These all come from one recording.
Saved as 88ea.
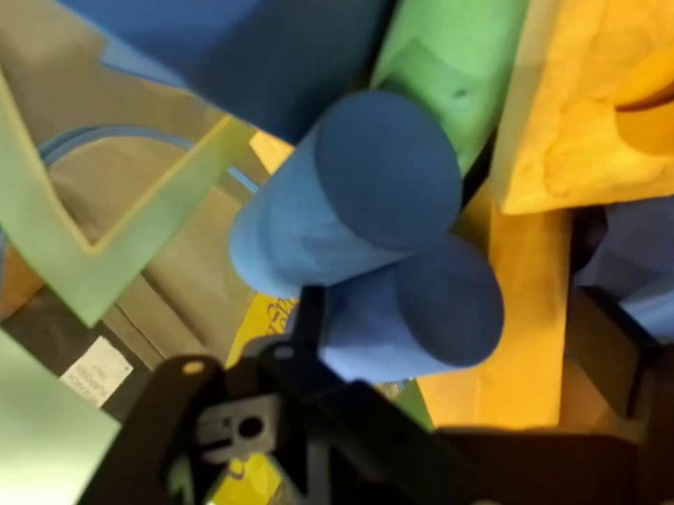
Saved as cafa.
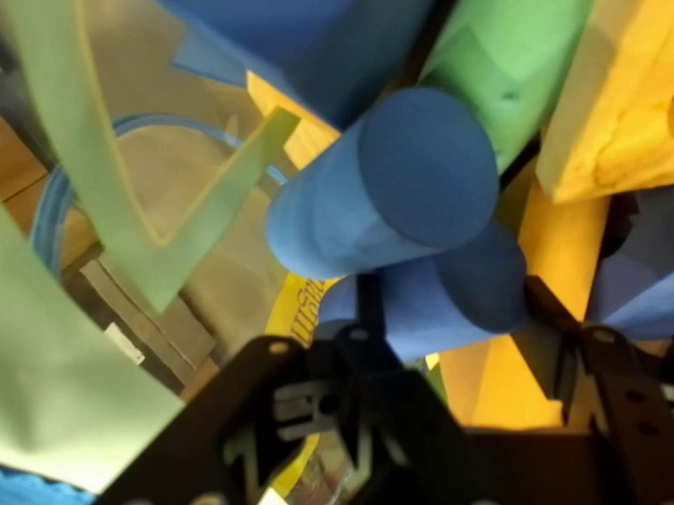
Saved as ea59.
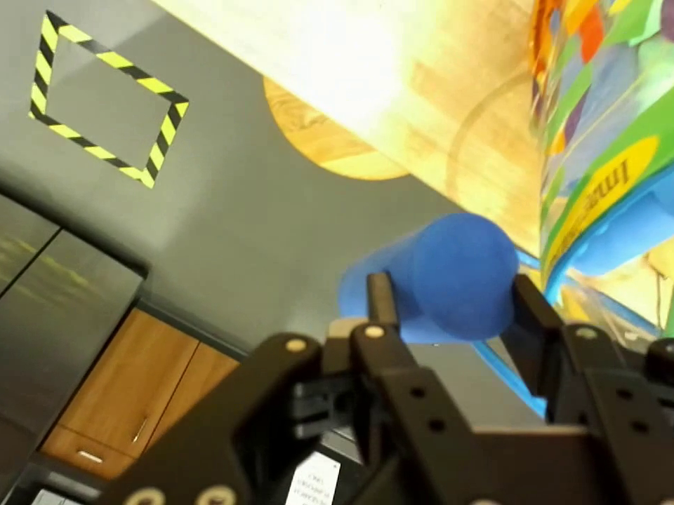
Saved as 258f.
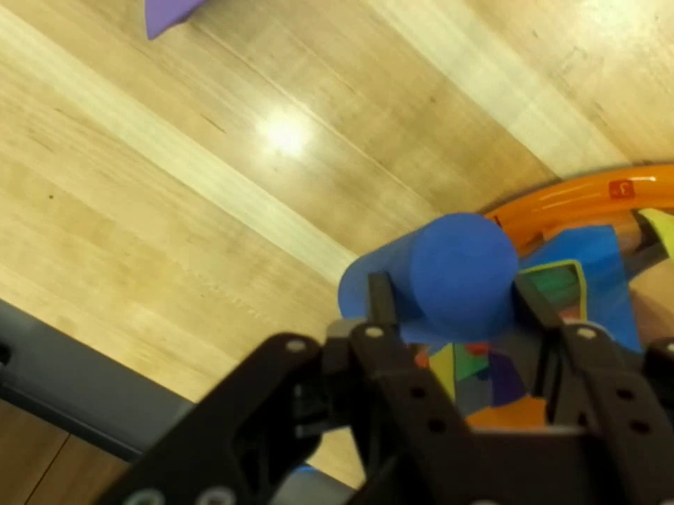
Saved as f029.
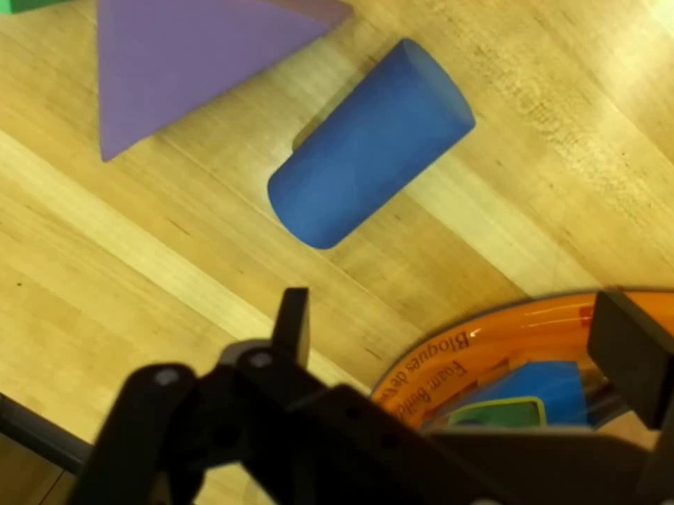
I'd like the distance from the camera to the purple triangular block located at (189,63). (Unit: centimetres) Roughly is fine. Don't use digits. seventeen centimetres
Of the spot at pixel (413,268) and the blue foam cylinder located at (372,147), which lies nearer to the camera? the blue foam cylinder located at (372,147)
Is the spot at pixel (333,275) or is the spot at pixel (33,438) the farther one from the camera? the spot at pixel (33,438)
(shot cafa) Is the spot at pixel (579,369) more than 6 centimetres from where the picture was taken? yep
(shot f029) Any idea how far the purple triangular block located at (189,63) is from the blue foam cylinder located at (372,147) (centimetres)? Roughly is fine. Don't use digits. seven centimetres
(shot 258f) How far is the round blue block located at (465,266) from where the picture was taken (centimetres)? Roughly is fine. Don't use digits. fifteen centimetres
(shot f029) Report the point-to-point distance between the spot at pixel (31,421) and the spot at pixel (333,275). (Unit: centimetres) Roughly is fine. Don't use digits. two hundred forty-three centimetres
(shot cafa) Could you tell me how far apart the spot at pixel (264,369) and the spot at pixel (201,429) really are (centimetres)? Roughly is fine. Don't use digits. two centimetres
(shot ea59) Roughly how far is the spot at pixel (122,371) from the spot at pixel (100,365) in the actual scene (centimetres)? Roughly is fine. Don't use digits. ten centimetres
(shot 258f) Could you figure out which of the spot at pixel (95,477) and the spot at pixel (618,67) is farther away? the spot at pixel (95,477)
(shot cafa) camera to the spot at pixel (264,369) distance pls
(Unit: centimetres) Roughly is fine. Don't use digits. eleven centimetres
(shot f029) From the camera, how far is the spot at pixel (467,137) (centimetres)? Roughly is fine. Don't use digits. twenty centimetres
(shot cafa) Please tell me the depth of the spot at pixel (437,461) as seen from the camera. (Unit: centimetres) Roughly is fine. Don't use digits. eight centimetres
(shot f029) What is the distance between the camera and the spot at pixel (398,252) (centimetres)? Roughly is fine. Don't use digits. twenty-four centimetres
